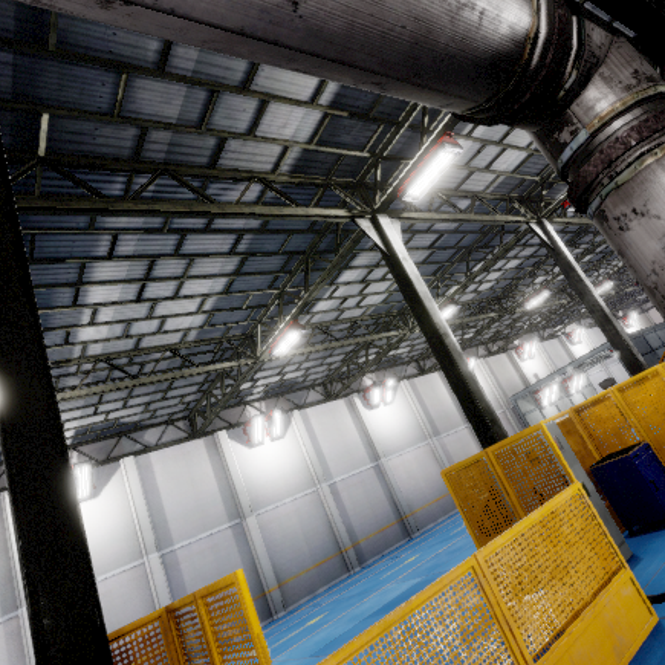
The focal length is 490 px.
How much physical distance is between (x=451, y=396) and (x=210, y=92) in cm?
2706

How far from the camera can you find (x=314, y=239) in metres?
13.6

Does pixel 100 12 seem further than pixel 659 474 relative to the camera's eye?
No

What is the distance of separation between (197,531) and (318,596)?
5.63 metres

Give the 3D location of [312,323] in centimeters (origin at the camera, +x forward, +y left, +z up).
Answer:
(1914, 70, 42)

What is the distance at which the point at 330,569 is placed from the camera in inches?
892

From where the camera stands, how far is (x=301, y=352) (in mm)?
18205

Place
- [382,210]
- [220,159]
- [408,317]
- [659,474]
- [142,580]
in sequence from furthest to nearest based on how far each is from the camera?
1. [408,317]
2. [142,580]
3. [382,210]
4. [220,159]
5. [659,474]

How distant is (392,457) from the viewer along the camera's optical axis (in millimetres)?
27270

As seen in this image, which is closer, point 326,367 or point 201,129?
point 201,129

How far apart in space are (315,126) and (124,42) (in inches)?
151

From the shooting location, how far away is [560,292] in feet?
100

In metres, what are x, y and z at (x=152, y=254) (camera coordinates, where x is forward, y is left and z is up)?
(11.47, 4.10, 1.84)

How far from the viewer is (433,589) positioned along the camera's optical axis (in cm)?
404

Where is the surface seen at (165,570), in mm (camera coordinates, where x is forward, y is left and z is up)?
(19700, 6255, -9002)

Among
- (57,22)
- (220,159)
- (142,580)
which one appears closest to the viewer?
(57,22)

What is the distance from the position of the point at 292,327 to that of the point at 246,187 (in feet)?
19.2

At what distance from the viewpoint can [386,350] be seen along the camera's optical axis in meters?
23.1

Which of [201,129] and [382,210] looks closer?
[201,129]

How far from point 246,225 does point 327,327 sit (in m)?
8.81

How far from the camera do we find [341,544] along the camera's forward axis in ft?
76.3

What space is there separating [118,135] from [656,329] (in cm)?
3256

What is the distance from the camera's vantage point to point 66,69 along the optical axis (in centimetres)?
696
